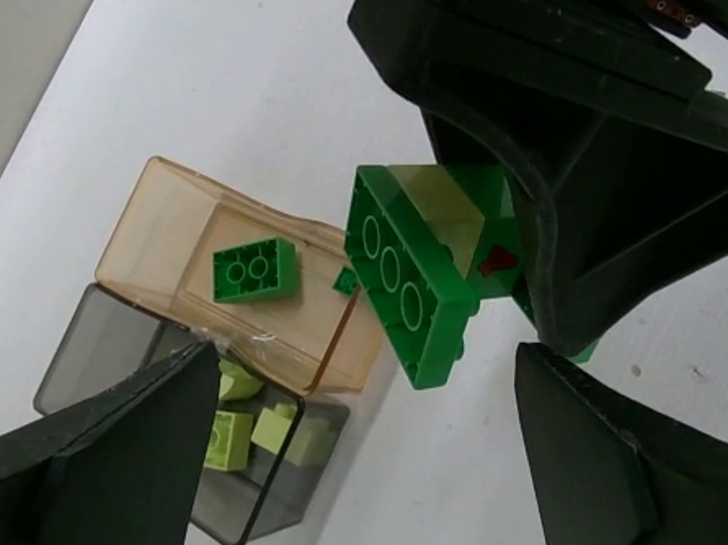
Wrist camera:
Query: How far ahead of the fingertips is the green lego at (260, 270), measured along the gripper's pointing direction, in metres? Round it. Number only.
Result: 0.17
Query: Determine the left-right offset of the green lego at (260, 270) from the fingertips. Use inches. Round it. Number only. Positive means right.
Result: -3
